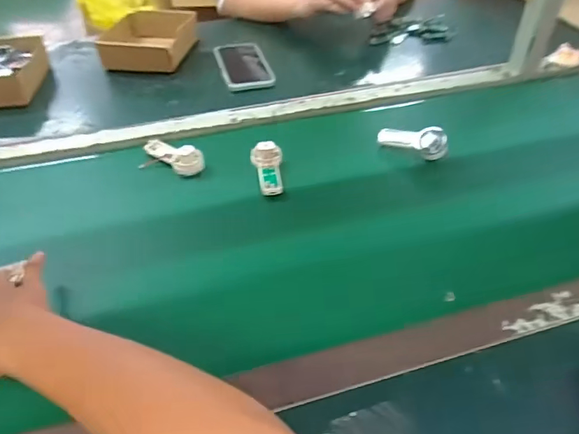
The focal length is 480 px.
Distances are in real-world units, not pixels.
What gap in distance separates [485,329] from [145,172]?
450mm

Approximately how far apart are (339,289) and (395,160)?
213 millimetres

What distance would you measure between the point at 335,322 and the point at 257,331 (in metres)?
0.090

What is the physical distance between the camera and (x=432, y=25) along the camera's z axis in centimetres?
92.7

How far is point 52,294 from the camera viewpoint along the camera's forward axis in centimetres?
50.1

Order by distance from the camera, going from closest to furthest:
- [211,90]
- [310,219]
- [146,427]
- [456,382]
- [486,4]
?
[146,427]
[456,382]
[310,219]
[211,90]
[486,4]

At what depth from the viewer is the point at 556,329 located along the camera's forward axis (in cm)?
44.9

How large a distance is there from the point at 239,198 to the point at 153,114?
0.819 feet

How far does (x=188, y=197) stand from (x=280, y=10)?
1.715 feet

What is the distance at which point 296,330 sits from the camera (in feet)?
1.798

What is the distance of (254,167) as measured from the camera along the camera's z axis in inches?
24.96

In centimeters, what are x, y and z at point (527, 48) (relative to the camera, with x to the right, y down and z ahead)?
(38.8, -27.6, 78.5)

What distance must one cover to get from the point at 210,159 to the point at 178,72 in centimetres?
30.5

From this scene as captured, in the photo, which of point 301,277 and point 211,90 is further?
point 211,90

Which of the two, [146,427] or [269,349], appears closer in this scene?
[146,427]

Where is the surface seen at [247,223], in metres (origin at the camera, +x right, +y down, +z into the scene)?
(-0.052, 0.007, 0.593)

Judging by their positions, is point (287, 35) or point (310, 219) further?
point (287, 35)

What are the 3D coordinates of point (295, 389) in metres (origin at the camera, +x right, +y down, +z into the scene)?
(0.005, 0.148, 0.415)

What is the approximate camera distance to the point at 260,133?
2.296ft

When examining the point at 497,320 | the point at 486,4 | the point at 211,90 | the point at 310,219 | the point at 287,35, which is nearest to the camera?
the point at 497,320

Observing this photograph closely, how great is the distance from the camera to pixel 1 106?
0.760 m

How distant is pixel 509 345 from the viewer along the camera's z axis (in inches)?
17.24

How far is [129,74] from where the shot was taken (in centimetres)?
84.7
